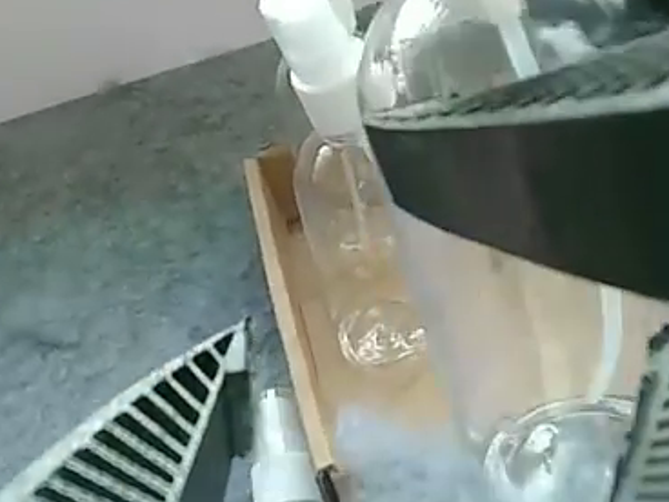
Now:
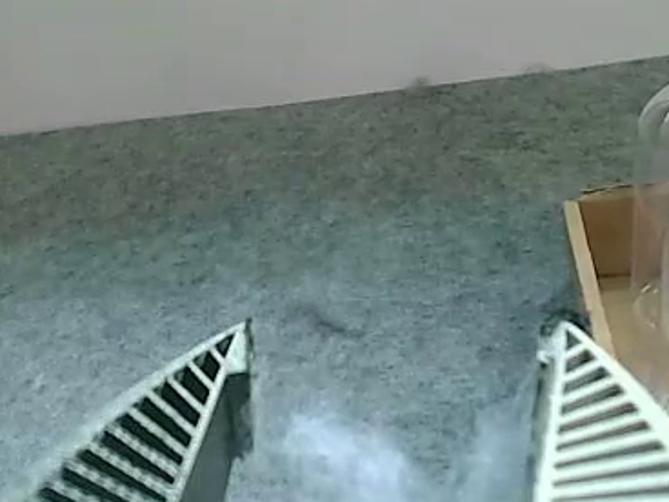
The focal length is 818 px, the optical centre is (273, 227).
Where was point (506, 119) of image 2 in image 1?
[194, 104]
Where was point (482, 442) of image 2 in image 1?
hidden
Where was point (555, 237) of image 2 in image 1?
[245, 205]
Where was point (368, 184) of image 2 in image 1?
[70, 193]
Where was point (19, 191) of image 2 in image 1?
out of view
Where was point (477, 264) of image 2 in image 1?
[180, 250]
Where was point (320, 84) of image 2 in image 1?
[12, 102]
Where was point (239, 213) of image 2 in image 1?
out of view
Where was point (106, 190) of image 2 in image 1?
out of view
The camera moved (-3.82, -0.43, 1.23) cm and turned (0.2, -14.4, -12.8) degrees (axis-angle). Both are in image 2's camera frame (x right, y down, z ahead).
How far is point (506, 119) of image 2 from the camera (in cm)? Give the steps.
Same point in image 1: (194, 104)
Lens distortion: small
Corrected for the turn = (194, 104) rotated by (-0.2, 14.4, 12.8) degrees = (429, 114)
Disparity in x = 429 − 506 = -77 px
Pixels from centre = 429 − 273 = 156 px
Depth = (focal length × move right − pixels from centre × move ahead) ÷ disparity = (818 × (-3.82) − 156 × 1.23) ÷ (-77) = (-3124.76 − 191.88) ÷ (-77) = -3316.64 ÷ (-77) = 43.1 cm
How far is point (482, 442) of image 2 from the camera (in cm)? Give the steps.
Same point in image 1: hidden, so can't triangulate
Estimated depth ≈ 28.2 cm
